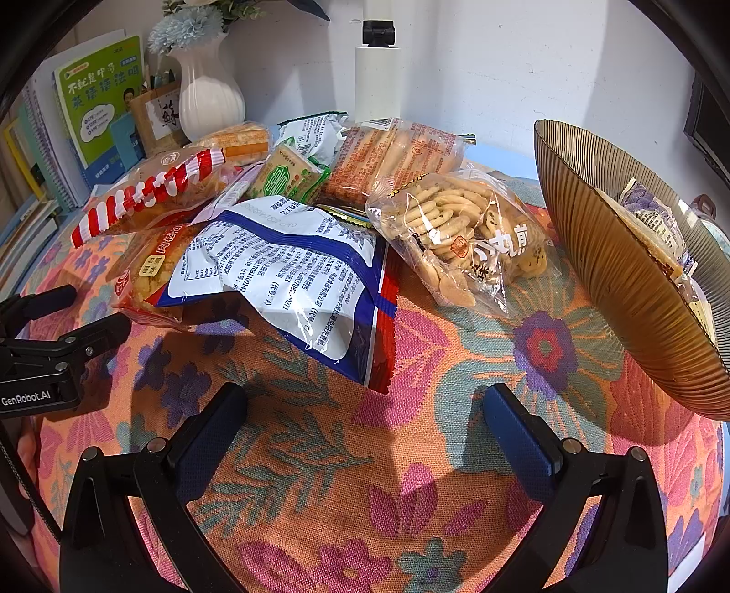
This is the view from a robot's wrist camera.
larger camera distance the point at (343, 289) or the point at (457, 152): point at (457, 152)
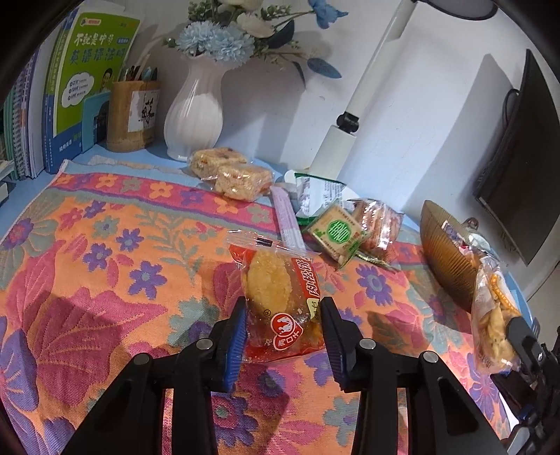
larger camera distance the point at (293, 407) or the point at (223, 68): point at (223, 68)
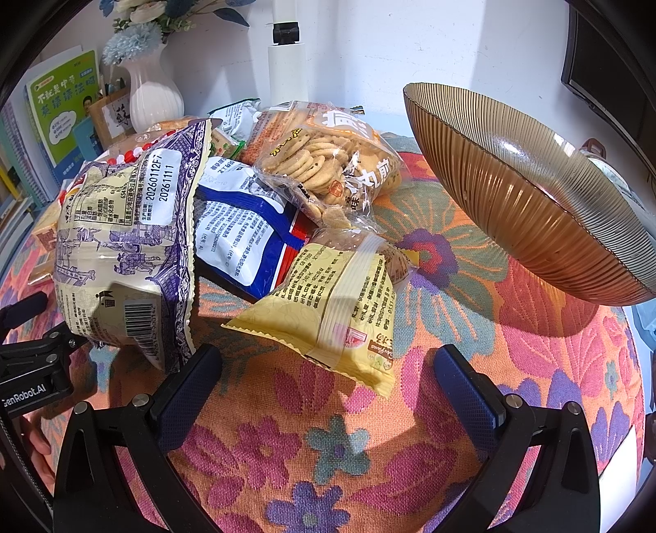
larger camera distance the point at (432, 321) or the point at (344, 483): point at (432, 321)
